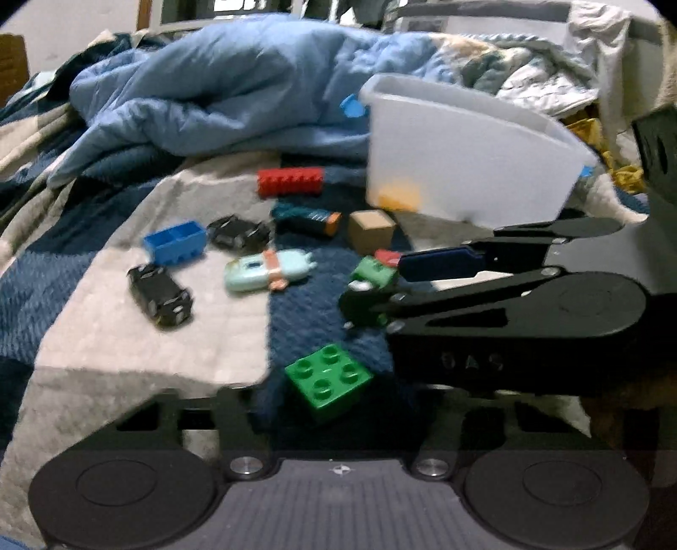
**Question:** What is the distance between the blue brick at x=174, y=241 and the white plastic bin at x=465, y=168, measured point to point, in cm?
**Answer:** 28.2 cm

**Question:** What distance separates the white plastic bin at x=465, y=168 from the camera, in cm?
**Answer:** 29.0 cm

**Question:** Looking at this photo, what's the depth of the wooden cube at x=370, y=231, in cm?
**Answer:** 25.6 cm

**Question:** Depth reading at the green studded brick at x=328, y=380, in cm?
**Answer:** 14.0 cm

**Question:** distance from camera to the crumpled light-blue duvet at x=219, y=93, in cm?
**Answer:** 33.3 cm

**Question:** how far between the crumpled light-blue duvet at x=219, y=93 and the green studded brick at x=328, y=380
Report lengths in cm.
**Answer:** 39.9 cm

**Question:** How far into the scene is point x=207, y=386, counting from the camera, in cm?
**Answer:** 15.3 cm

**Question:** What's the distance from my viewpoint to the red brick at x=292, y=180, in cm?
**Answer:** 32.3 cm

